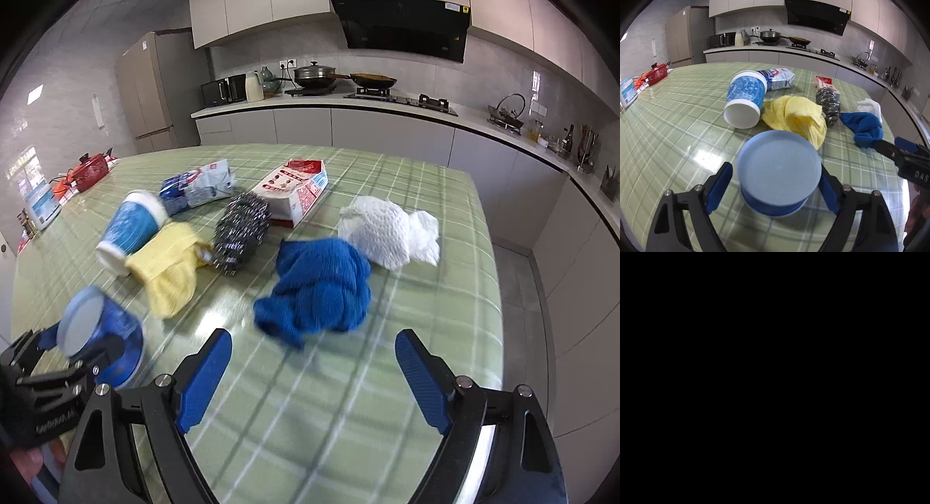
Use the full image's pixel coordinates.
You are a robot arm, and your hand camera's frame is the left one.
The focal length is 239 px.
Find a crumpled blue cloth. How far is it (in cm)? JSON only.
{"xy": [318, 287], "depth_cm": 14.0}
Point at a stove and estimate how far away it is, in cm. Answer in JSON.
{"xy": [372, 93], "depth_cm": 122.7}
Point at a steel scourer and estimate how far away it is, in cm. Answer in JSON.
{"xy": [242, 231], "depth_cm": 19.2}
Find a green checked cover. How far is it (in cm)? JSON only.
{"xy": [349, 388], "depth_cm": 13.1}
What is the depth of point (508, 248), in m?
1.31
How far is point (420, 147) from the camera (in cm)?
117.4
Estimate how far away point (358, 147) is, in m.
1.35
